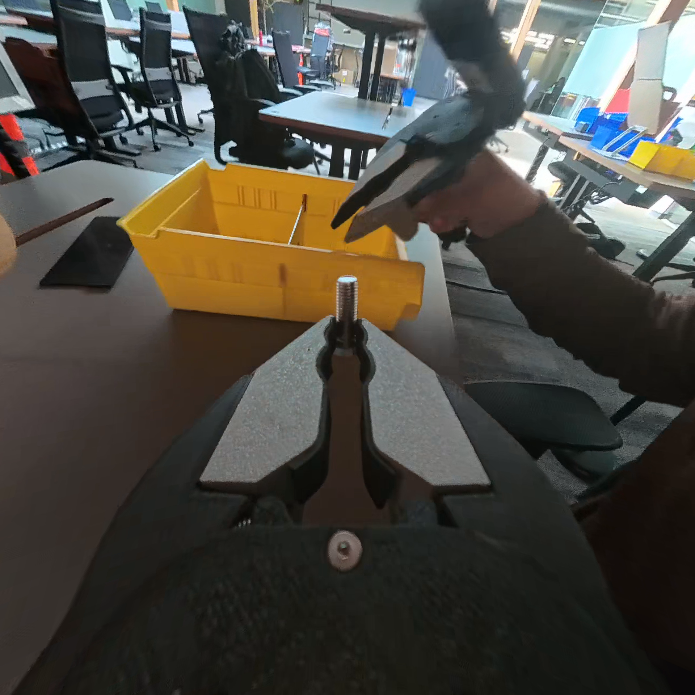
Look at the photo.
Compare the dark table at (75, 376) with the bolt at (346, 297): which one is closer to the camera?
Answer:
the bolt
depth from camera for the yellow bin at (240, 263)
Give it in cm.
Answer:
28 centimeters
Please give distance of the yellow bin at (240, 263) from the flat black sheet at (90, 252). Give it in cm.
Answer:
27 centimeters
